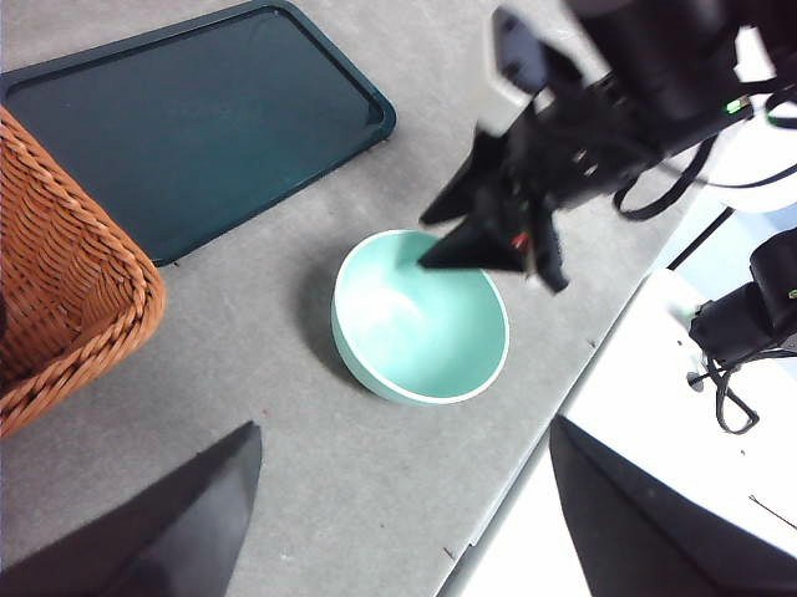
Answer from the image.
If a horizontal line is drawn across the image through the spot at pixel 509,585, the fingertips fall above it.
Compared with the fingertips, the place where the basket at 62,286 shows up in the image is higher.
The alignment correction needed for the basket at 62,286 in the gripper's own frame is 187 millimetres to the left and 30 millimetres down.
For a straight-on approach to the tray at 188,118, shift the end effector 159 millimetres to the left and 50 millimetres up.
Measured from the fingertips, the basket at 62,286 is 265 millimetres away.
